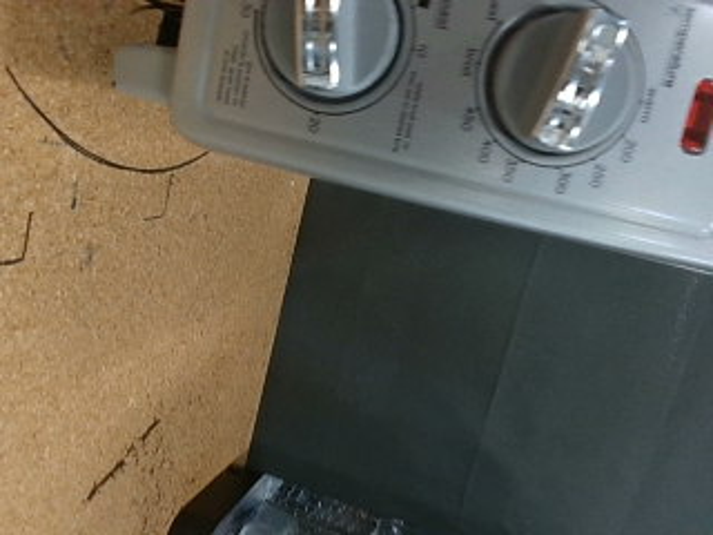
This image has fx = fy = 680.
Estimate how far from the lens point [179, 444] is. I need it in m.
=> That's 0.464 metres.
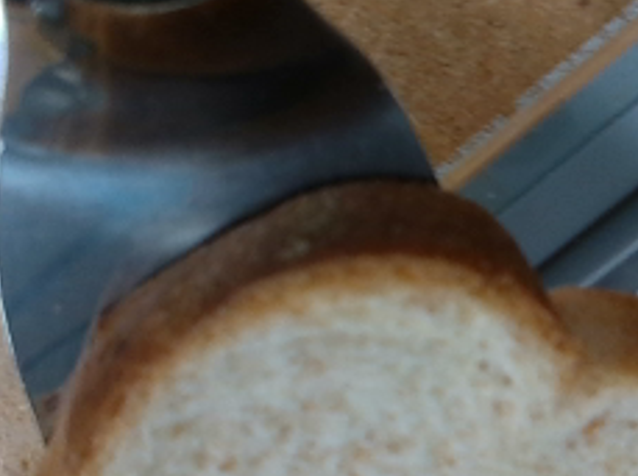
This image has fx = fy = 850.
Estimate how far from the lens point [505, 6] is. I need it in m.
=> That's 0.230 metres.
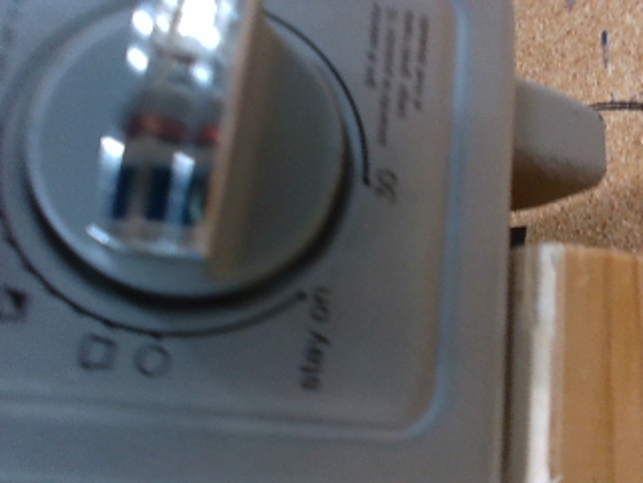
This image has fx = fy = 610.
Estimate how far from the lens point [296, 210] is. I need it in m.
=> That's 0.071 metres.
